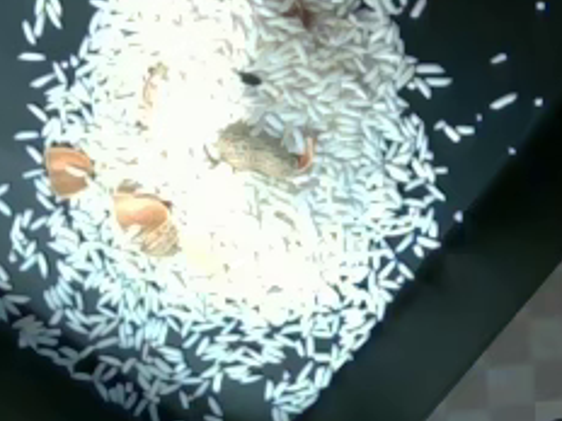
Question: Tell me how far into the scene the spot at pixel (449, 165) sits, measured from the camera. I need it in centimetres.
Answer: approx. 21.0cm

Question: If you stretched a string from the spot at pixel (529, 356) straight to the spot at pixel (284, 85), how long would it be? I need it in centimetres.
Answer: approx. 10.2cm

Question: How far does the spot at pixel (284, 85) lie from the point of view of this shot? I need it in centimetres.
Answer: approx. 19.5cm

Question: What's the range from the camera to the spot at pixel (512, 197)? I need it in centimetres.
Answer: approx. 20.7cm

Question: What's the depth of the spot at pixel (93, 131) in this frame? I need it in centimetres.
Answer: approx. 20.2cm

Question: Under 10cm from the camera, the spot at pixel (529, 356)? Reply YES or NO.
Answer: NO

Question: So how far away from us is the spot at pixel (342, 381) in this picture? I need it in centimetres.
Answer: approx. 22.1cm

